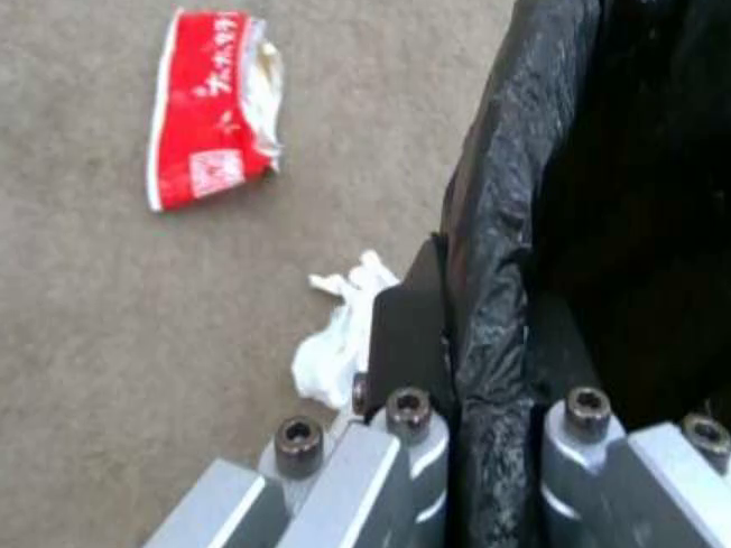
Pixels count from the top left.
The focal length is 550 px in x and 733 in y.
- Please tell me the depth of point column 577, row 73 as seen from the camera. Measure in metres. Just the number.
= 0.114
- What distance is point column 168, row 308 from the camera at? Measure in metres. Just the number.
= 0.402
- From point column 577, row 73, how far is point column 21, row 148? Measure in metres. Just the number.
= 0.427
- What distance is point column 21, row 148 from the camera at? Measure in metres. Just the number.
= 0.420
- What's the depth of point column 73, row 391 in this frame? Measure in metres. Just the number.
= 0.362
